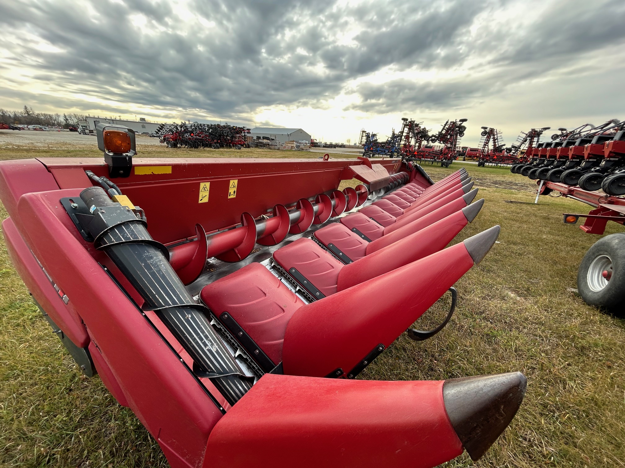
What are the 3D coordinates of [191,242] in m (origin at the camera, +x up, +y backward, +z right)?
(-0.06, -1.91, -0.86)

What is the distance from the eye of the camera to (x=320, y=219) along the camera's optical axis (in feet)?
11.5

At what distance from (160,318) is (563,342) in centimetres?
276

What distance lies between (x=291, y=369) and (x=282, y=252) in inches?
39.6

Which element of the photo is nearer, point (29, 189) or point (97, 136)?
point (29, 189)

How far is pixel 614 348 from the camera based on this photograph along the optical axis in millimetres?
2002

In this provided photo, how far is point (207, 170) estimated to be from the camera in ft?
6.74

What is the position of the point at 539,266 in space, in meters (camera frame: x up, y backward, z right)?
(-0.43, -3.49, 2.95)

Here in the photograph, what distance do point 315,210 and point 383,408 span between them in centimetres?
289

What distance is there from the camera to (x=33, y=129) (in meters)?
48.4

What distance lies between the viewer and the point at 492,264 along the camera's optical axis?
11.4ft

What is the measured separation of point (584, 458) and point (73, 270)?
2.27 meters

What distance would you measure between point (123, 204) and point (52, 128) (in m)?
84.0

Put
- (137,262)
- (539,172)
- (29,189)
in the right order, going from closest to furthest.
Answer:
(137,262)
(29,189)
(539,172)

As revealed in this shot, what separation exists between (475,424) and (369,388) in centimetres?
20

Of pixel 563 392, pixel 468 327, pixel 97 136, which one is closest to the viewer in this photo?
pixel 97 136

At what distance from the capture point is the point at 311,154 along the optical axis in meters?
13.4

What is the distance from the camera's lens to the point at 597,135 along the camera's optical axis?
523 cm

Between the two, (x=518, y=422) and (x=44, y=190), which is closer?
(x=44, y=190)

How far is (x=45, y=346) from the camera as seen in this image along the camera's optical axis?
1.68 metres

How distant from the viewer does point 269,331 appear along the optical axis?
4.36 feet

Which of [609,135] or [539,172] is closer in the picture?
[609,135]

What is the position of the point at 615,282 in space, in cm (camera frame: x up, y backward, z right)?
(-42, -232, 263)
